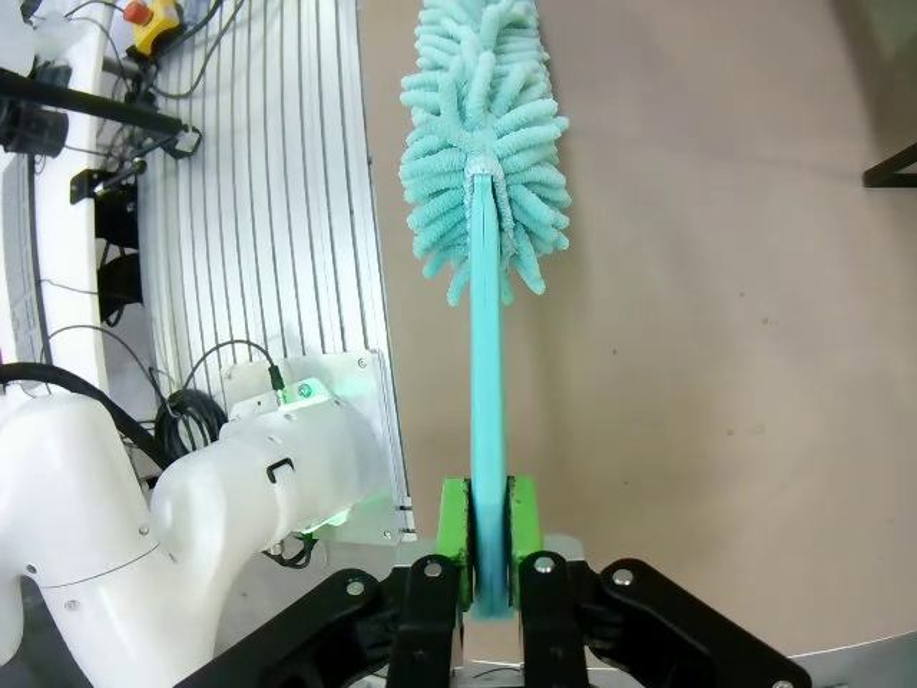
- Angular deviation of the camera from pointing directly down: 20 deg
